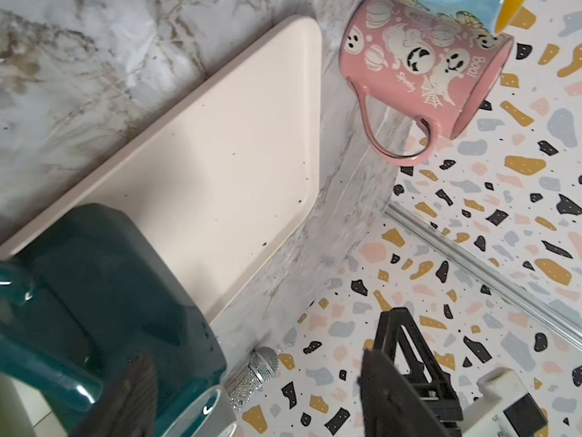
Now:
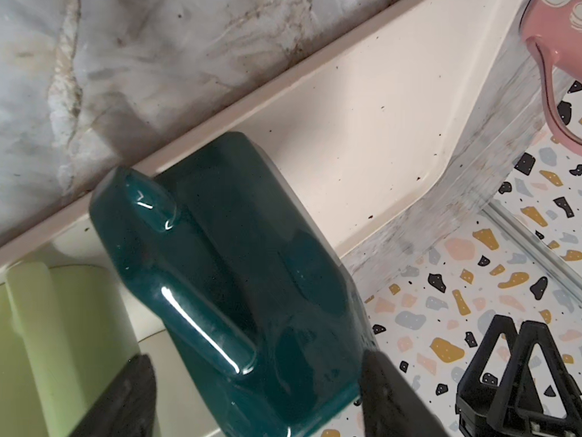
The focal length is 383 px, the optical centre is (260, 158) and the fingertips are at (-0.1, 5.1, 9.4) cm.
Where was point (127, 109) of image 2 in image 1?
out of view
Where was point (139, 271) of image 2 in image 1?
out of view
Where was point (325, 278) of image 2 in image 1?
[168, 313]
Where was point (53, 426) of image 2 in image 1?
out of view
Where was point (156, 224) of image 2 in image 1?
[15, 298]
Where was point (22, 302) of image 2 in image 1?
out of view
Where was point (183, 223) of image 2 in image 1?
[41, 291]
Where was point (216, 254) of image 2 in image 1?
[70, 313]
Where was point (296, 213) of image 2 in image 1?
[142, 262]
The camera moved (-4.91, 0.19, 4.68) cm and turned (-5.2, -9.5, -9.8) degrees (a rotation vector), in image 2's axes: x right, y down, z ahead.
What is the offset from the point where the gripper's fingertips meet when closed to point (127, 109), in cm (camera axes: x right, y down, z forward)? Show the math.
Same point in image 1: out of view, so can't triangulate
Depth ≈ 14.7 cm
Right of the camera = (x - centre x) × depth / focal length = (127 - 260) × 14.7 / 383 = -5.1 cm
Down from the camera = (y - centre y) × depth / focal length = (109 - 158) × 14.7 / 383 = -1.9 cm
Offset = (right, down, depth) - fingertips = (-5.1, -1.9, 14.7) - (-0.1, 5.1, 9.4) = (-5.0, -7.0, 5.3) cm
Would the fingertips close on that exact spot? no
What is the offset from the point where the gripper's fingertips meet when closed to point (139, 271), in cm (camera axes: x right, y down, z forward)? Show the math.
Same point in image 1: out of view, so can't triangulate
Depth ≈ 11.7 cm
Right of the camera ≈ -3.7 cm
Down from the camera ≈ 3.2 cm
Offset = (right, down, depth) - fingertips = (-3.7, 3.2, 11.7) - (-0.1, 5.1, 9.4) = (-3.6, -1.9, 2.3) cm
Would the fingertips close on that exact spot? no
